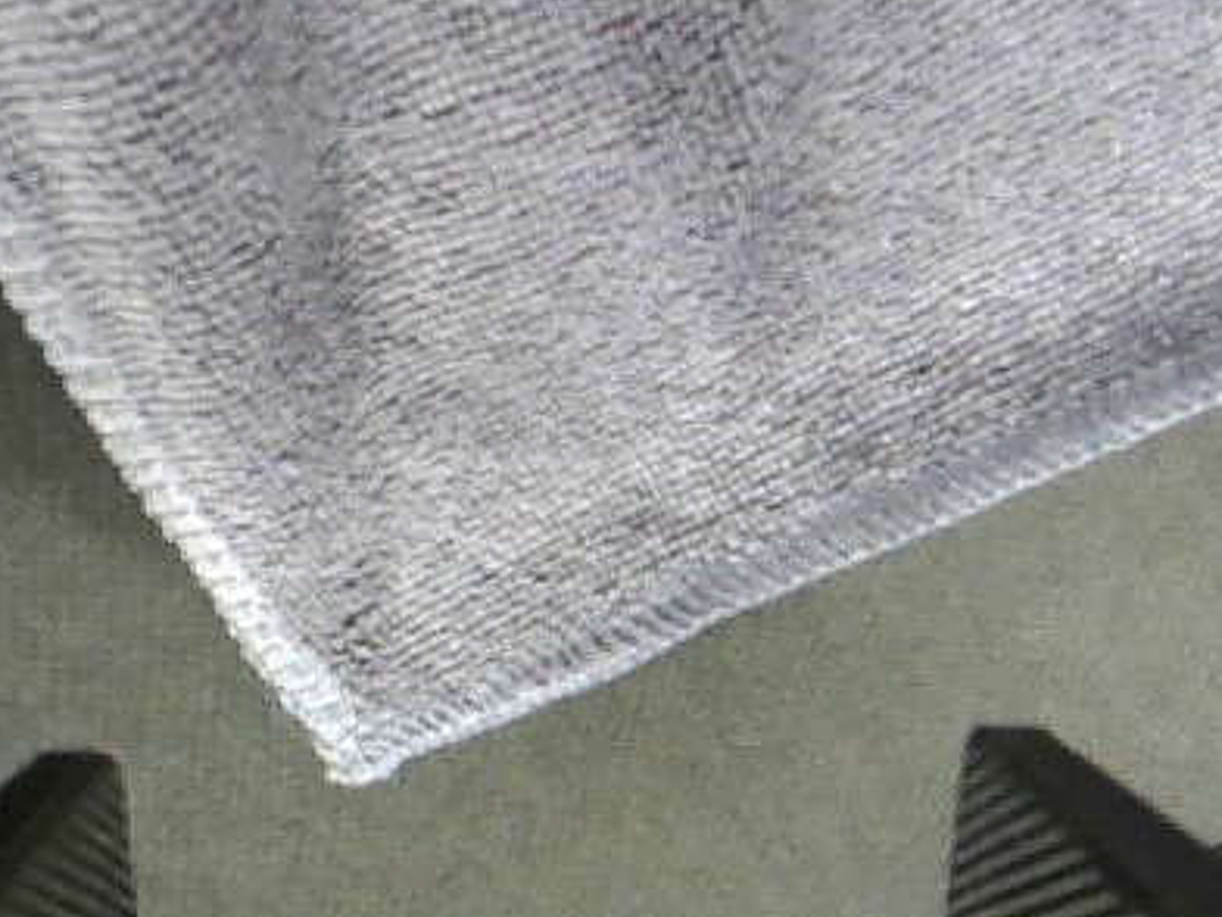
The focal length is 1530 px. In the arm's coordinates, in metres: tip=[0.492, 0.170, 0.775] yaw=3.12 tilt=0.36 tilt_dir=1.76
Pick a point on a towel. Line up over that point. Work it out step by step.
Towel: at (724, 176)
Where the gripper would land: (494, 498)
Error right in the picture ≈ 0.019 m
Error up in the picture ≈ 0.034 m
Picture right, in the arm's axes = (cos(yaw), sin(yaw)) = (cos(3.12), sin(3.12)) = (-1.000, 0.022)
Picture up, in the arm's axes = (-sin(yaw), cos(yaw)) = (-0.022, -1.000)
Move = error right · picture right + error up · picture up = 0.019 · (-1.000, 0.022) + 0.034 · (-0.022, -1.000) = (-0.020, -0.034) m
New position = tip + move = (0.492, 0.170) + (-0.020, -0.034) = (0.472, 0.136) m
Distance to move = √((-0.020)² + (-0.034)²) = 0.039 m
Already lined up (within 0.02 m)? 0.039 ≥ 0.02, so no
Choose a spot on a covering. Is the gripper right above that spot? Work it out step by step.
Covering: at (381, 469)
Where the gripper would land: (494, 498)
Error right in the picture ≈ -0.011 m
Error up in the picture ≈ 0.004 m
Picture right, in the arm's axes = (cos(yaw), sin(yaw)) = (cos(3.12), sin(3.12)) = (-1.000, 0.022)
Picture up, in the arm's axes = (-sin(yaw), cos(yaw)) = (-0.022, -1.000)
Move = error right · picture right + error up · picture up = -0.011 · (-1.000, 0.022) + 0.004 · (-0.022, -1.000) = (0.011, -0.004) m
New position = tip + move = (0.492, 0.170) + (0.011, -0.004) = (0.503, 0.166) m
Distance to move = √(0.011² + (-0.004)²) = 0.012 m
Lined up (within 0.02 m)? 0.012 < 0.02, so yes
